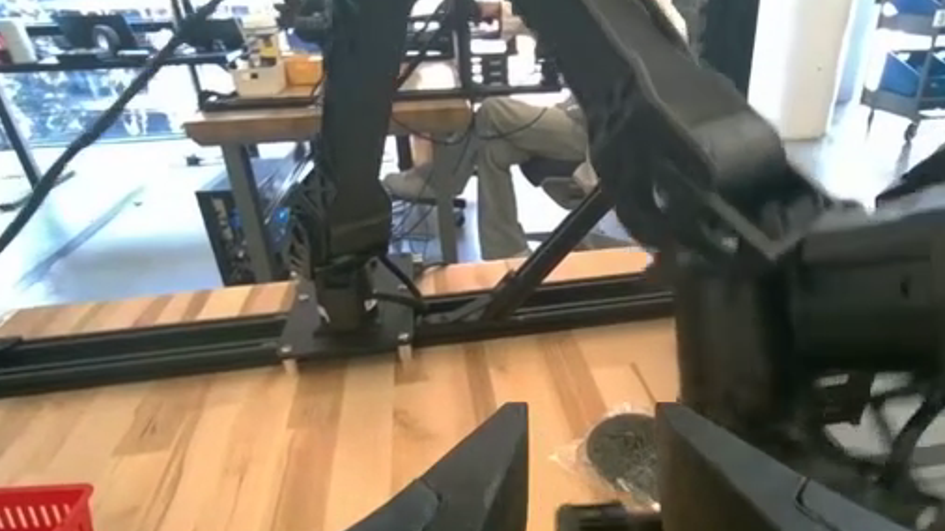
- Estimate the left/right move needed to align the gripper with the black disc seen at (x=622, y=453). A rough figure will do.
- Close to 46mm to the right.
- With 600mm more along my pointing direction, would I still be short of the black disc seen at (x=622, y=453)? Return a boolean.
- false
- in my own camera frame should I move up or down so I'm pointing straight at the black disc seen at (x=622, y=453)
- Go down to aim at the black disc seen at (x=622, y=453).
